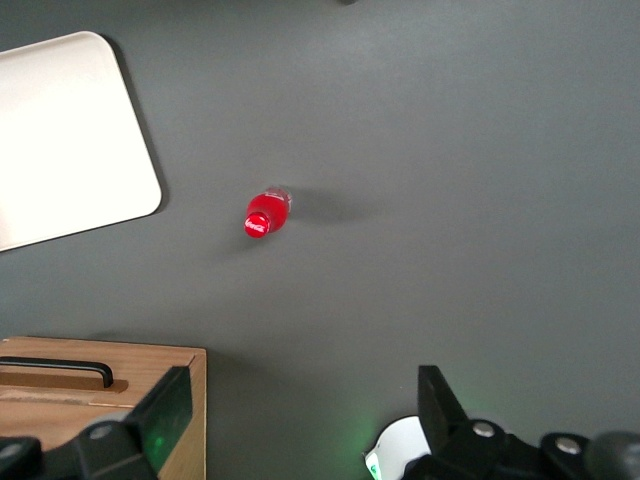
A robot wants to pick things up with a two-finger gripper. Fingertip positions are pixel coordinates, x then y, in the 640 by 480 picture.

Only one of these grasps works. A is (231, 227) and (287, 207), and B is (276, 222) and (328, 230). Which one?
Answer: A

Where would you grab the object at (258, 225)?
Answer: [[235, 213], [288, 219]]

